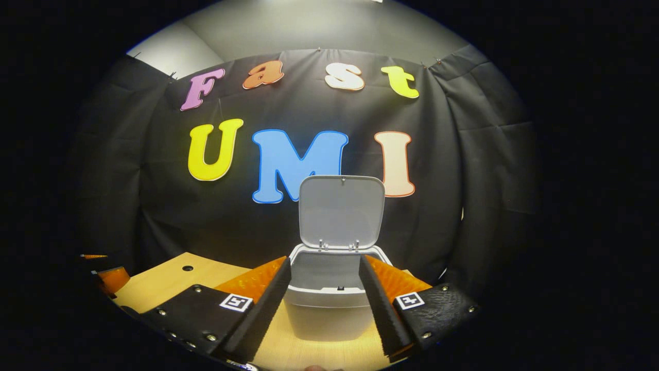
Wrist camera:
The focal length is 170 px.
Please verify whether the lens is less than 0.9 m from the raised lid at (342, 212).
yes
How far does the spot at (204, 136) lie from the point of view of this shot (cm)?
53.3
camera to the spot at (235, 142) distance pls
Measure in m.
0.553
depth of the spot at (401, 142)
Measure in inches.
23.4
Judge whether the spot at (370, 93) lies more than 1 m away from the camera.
no
